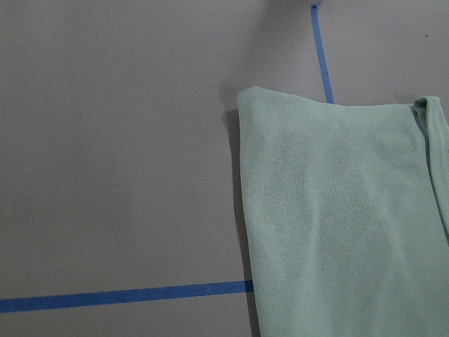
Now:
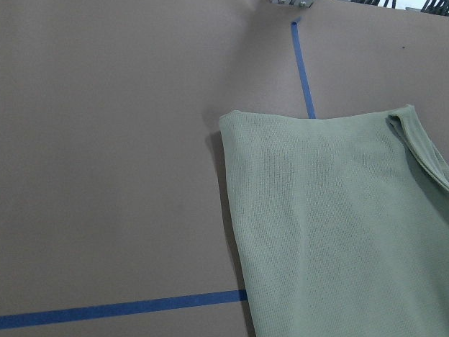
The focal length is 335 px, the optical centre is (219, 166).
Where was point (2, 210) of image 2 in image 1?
[11, 190]
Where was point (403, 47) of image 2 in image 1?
[426, 35]
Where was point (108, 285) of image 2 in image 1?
[119, 271]
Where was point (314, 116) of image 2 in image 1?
[333, 103]
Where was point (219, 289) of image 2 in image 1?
[233, 279]
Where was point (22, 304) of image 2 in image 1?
[30, 287]
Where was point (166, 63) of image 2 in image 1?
[182, 44]
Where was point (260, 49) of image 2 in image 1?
[279, 32]
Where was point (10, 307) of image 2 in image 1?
[18, 290]
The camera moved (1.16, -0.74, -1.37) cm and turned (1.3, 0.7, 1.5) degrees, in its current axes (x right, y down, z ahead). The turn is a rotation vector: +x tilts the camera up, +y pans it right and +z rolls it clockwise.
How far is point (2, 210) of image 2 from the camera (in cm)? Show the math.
Match in image 1: (11, 190)
Lens distortion: small
Without the rotation = (11, 190) rotated by (-1.3, -0.7, -1.5) degrees = (6, 203)
Shift in y = 203 - 210 = -7 px, too small to triangulate
Depth by eye ~ 29.6 cm
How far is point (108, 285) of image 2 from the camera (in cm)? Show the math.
Match in image 1: (119, 271)
Lens distortion: small
Without the rotation = (119, 271) rotated by (-1.3, -0.7, -1.5) degrees = (117, 282)
Shift in x = 117 - 108 = 9 px, too small to triangulate
Depth by eye ~ 29.6 cm
